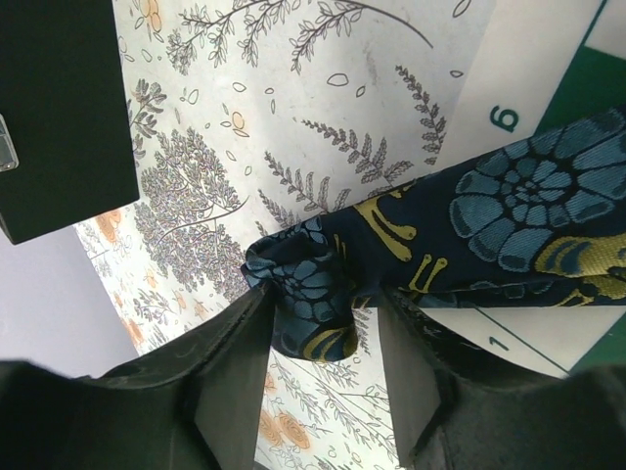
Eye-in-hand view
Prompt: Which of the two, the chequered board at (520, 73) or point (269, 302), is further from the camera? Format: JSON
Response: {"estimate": "point (269, 302)"}

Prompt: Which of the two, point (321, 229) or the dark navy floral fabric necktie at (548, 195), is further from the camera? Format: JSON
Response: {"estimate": "point (321, 229)"}

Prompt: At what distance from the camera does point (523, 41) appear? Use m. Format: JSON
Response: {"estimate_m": 0.089}

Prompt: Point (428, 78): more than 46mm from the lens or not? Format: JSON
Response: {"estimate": true}

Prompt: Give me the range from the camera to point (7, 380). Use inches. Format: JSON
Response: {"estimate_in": 1.3}

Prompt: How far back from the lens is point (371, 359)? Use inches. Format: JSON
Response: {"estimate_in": 6.9}

